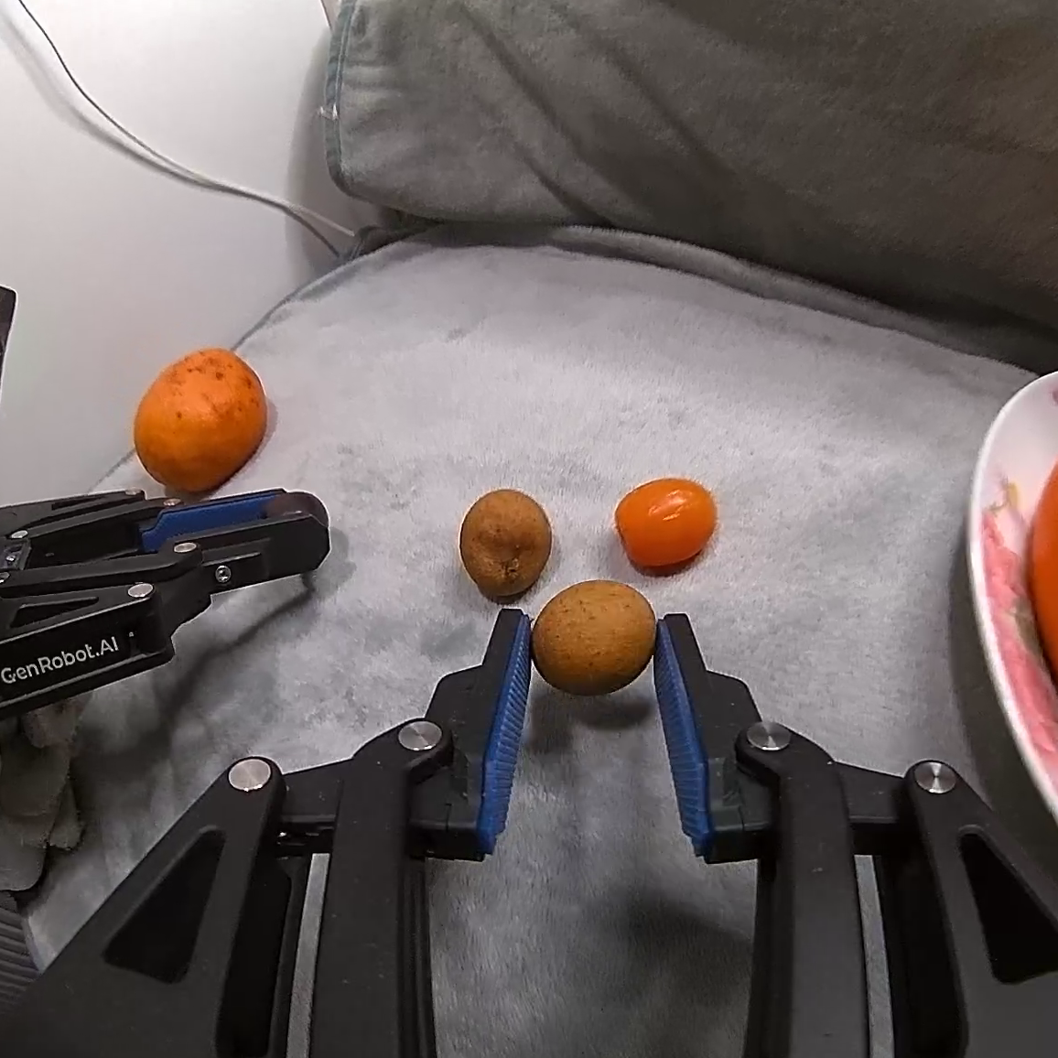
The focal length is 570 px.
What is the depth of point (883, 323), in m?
0.21
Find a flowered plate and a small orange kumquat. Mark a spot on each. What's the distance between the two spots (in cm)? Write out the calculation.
Flowered plate: at (1031, 732), depth: about 7.8 cm
Small orange kumquat: at (665, 522), depth: about 14.9 cm
Gap in the image plane: about 7.8 cm
Depth gap = 14.9 - 7.8 = 7.1 cm
Distance = sqrt(gap in the image plane^2 + depth gap^2) = sqrt(7.8^2 + 7.1^2) = 10.5 cm
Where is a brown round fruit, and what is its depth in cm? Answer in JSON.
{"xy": [594, 648], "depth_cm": 11.0}
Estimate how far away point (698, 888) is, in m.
0.10
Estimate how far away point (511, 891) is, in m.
0.10
